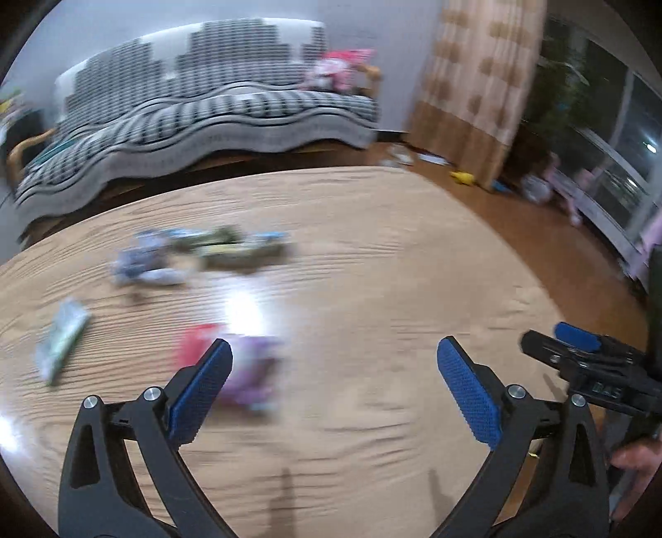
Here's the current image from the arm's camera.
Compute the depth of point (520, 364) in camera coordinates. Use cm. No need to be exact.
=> About 21 cm.
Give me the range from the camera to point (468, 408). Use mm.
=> About 74 mm.
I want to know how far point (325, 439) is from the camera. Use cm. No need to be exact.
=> About 16 cm.
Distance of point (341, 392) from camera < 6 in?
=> No.
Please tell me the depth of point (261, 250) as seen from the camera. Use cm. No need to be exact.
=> About 26 cm.
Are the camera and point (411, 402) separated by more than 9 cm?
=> Yes.
